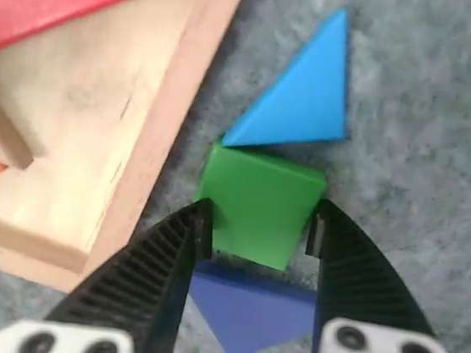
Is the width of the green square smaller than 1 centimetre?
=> nope
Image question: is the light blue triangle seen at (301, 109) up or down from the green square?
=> up
